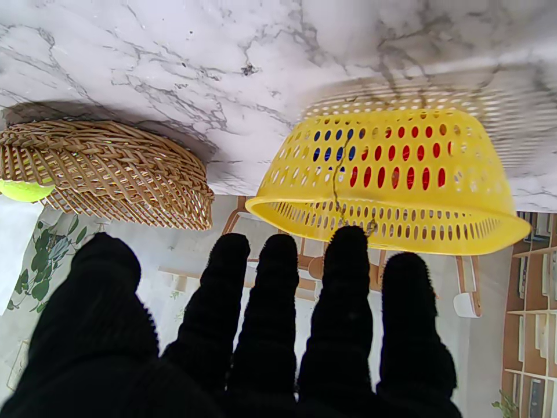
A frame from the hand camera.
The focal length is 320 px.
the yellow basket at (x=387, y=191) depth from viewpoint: 16.2 cm
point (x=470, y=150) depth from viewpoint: 16.9 cm
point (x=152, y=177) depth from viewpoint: 27.8 cm
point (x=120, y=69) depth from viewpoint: 20.1 cm
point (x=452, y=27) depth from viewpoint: 13.9 cm
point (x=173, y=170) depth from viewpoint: 29.2 cm
